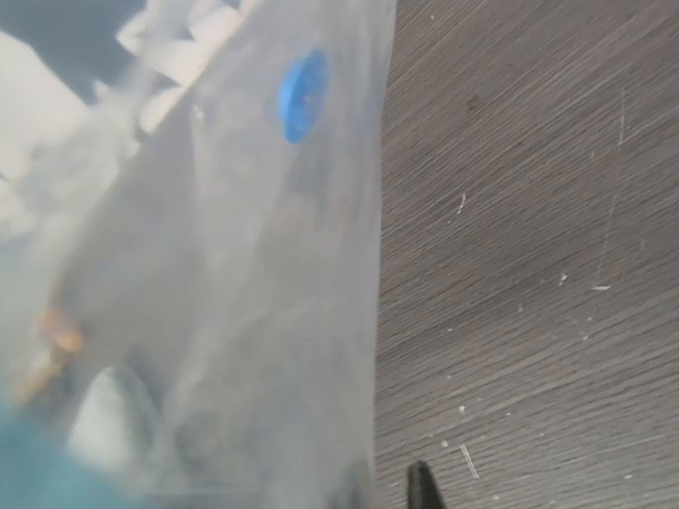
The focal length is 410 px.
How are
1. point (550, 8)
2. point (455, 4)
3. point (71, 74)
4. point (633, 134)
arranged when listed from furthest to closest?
point (71, 74) > point (455, 4) > point (550, 8) > point (633, 134)

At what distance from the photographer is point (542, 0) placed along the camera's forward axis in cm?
22.7

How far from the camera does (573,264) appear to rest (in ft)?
0.632

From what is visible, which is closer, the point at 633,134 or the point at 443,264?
the point at 633,134

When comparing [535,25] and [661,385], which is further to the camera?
[535,25]

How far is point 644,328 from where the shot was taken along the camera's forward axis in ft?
0.549

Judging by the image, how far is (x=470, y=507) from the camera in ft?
0.693

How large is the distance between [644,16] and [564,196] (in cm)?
9.4

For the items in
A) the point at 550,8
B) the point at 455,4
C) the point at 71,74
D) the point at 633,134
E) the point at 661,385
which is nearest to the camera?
the point at 661,385

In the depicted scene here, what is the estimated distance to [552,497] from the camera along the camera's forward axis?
0.603ft

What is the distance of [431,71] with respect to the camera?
10.84 inches

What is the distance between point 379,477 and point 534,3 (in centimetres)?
28.8

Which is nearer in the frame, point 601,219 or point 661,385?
point 661,385

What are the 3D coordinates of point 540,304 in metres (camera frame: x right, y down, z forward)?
(0.106, 0.025, 0.201)

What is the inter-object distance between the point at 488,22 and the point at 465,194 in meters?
0.108

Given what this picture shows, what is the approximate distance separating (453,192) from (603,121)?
9.0 cm

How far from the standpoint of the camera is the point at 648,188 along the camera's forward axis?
6.86 inches

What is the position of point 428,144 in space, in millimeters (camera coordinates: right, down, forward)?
(61, -69, 267)

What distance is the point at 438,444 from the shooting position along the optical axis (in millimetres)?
229

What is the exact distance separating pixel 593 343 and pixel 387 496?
0.148 m

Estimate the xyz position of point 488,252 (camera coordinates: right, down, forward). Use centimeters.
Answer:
(8.7, -0.1, 22.5)

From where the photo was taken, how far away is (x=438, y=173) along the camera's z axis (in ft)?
0.849

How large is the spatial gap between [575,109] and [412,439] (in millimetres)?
199
